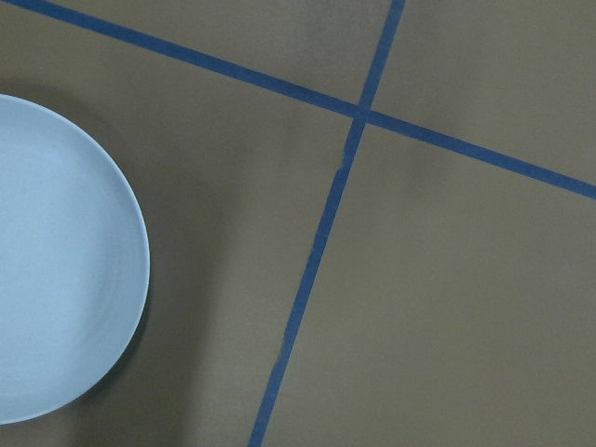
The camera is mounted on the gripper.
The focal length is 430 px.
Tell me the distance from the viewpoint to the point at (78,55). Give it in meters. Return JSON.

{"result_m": 0.312}

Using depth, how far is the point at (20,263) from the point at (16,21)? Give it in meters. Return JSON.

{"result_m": 0.175}

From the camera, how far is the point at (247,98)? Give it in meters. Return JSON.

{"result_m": 0.321}

